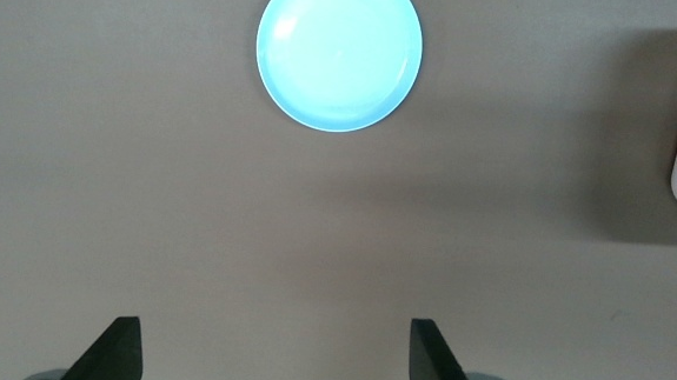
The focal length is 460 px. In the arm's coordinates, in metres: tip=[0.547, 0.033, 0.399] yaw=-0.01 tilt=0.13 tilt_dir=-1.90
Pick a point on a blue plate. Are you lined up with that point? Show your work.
Blue plate: at (338, 46)
Going straight down, the gripper lands at: (309, 152)
Error right in the picture ≈ 0.037 m
Error up in the picture ≈ 0.124 m
Picture right, in the arm's axes = (cos(yaw), sin(yaw)) = (cos(-0.01), sin(-0.01)) = (1.000, -0.010)
Picture up, in the arm's axes = (-sin(yaw), cos(yaw)) = (0.010, 1.000)
Move = error right * picture right + error up * picture up = 0.037 * (1.000, -0.010) + 0.124 * (0.010, 1.000) = (0.038, 0.124) m
New position = tip + move = (0.547, 0.033) + (0.038, 0.124) = (0.585, 0.157) m
Length of the move = sqrt(0.038^2 + 0.124^2) = 0.130 m
Lined up (within 0.02 m)? 0.130 >= 0.02, so no
